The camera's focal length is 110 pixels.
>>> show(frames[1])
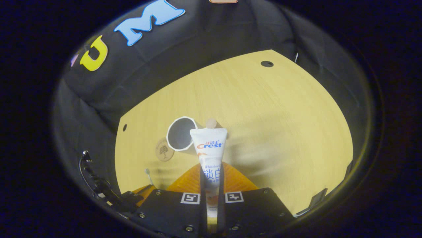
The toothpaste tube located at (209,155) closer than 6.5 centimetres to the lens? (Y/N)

N

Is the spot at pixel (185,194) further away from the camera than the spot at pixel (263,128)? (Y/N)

N

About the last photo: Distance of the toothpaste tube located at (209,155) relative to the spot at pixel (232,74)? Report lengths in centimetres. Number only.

36.8

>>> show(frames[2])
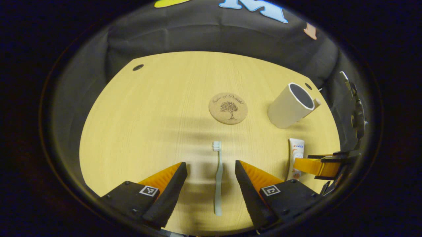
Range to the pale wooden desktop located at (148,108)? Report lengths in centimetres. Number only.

19.8

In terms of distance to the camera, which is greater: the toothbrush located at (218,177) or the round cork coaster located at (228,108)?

round cork coaster

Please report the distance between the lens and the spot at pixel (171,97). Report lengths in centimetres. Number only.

21.8

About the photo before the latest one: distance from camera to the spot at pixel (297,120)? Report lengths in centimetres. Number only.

21.4

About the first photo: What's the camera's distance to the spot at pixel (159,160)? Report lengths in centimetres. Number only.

31.4

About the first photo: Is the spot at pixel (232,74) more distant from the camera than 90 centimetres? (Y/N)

N

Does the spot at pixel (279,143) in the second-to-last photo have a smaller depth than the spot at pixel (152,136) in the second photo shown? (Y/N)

N

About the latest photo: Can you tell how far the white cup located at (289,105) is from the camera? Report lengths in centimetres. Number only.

14.8

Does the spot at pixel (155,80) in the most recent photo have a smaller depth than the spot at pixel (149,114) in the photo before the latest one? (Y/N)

Y

